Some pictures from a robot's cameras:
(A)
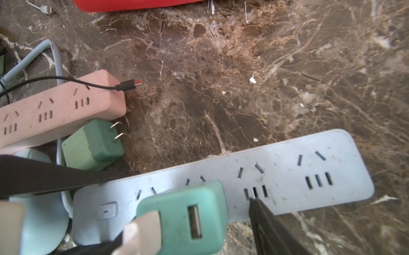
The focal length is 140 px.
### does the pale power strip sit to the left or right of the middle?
left

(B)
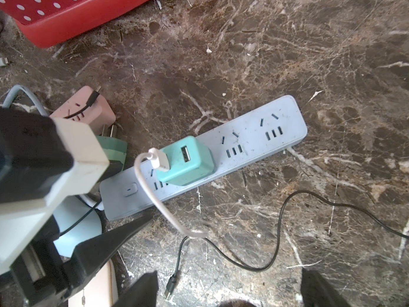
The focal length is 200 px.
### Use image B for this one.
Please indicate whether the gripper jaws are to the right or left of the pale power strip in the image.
left

